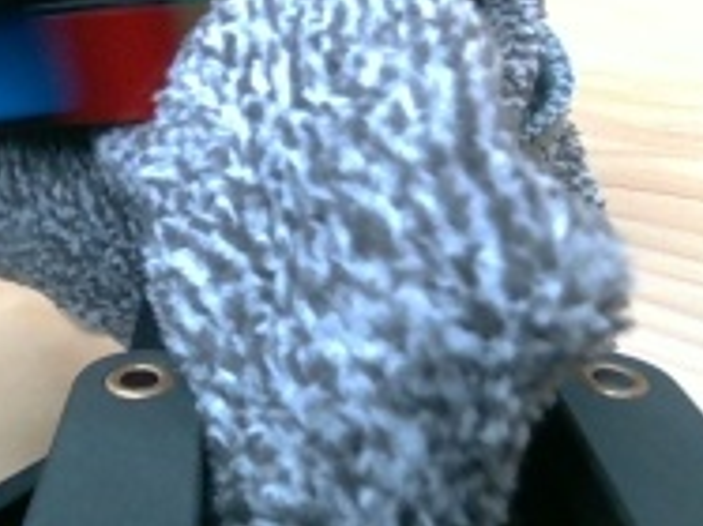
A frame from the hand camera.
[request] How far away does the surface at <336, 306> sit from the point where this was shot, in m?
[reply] 0.069 m
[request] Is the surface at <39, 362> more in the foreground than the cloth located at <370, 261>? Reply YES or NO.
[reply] NO
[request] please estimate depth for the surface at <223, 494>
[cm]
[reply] 6.9 cm
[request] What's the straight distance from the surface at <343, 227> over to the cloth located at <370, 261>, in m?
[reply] 0.004 m
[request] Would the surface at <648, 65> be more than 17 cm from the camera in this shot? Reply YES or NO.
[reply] YES
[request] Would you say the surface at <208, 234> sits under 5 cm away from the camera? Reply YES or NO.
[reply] NO
